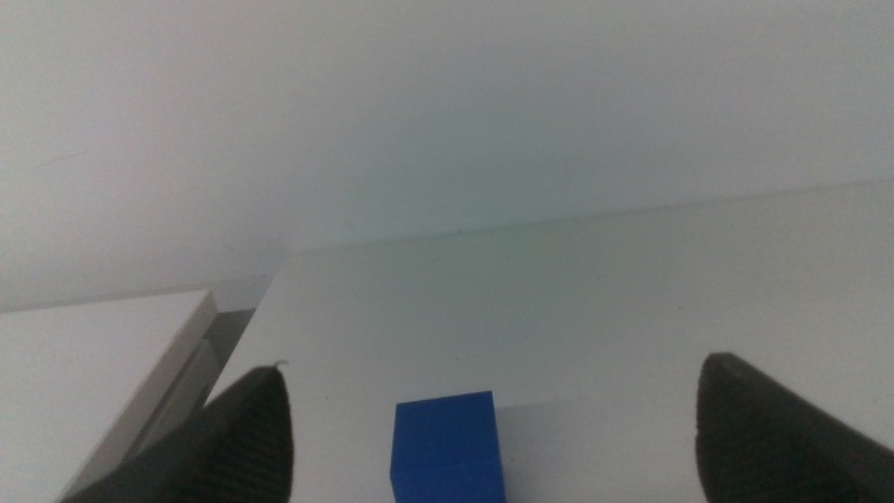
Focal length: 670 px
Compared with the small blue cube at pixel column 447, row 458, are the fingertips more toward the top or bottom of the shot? The fingertips are nearer the top of the shot than the small blue cube at pixel column 447, row 458.
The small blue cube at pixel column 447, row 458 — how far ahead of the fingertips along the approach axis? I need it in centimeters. 14.8 cm more.
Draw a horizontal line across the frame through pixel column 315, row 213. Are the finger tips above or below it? The finger tips appear below pixel column 315, row 213 in the frame.
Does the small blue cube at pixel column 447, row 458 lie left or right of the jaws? Left, judging by the image.
